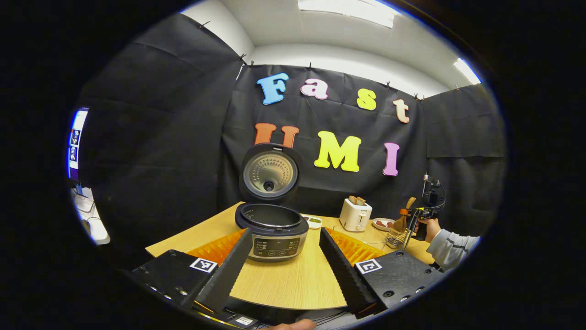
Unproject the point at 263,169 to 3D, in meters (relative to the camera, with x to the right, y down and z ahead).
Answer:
(-0.105, 0.017, 0.521)

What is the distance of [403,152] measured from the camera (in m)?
0.866

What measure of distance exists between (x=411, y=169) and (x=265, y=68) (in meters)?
1.549

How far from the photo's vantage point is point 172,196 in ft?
2.155

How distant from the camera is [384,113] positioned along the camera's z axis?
36.32 inches

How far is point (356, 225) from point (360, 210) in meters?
0.096

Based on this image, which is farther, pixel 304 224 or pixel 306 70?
pixel 306 70

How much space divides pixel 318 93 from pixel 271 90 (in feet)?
1.244

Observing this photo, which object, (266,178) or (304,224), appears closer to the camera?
(304,224)

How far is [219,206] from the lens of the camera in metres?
0.993

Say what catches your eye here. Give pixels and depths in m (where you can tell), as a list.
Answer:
- rice cooker (274, 229): 0.362 m
- chopstick holder (397, 238)

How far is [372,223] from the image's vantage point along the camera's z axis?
2.411 feet

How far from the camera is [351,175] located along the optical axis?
96.1 cm

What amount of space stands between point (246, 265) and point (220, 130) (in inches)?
38.35

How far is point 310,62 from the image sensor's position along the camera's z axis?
1.033m

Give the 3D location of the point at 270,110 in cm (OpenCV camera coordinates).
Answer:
(-16.2, -46.8, 101.1)

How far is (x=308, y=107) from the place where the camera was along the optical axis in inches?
39.37

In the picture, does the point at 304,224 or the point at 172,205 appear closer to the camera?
the point at 304,224
